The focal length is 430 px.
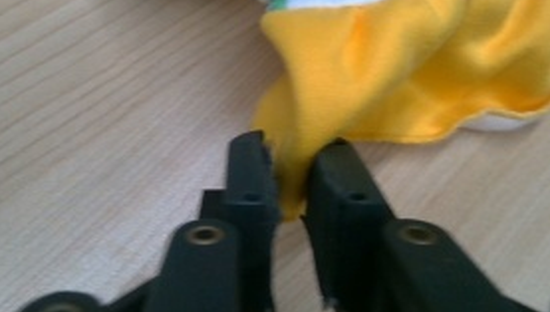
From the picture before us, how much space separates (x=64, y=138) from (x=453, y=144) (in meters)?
0.142

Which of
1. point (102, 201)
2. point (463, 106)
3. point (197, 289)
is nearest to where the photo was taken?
point (197, 289)

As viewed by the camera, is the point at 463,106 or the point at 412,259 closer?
the point at 412,259

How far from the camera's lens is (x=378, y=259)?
0.248 feet

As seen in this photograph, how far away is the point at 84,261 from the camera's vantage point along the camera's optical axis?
12.9 centimetres

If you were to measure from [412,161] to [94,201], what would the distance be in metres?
0.112

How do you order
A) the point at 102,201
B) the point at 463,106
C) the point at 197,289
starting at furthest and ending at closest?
the point at 463,106 > the point at 102,201 > the point at 197,289

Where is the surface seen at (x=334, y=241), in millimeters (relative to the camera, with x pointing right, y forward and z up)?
(10, 78, -15)

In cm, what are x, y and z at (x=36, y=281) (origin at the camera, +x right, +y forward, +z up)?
(-7.1, 12.4, -3.7)

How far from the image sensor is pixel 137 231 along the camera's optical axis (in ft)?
0.443

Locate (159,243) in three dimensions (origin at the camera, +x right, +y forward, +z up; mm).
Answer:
(-37, 135, -28)

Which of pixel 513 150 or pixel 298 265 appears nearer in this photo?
pixel 298 265

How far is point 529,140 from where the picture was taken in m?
0.176

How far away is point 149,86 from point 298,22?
7.7cm

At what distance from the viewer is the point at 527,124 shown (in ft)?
0.585

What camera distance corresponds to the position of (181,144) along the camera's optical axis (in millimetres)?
149

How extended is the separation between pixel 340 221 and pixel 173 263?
3.0 cm

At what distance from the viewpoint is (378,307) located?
0.245 ft

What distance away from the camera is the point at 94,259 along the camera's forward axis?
12.9 cm

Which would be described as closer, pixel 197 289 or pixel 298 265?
pixel 197 289

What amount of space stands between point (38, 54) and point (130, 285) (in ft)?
0.299

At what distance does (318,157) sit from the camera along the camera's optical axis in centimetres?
9.3
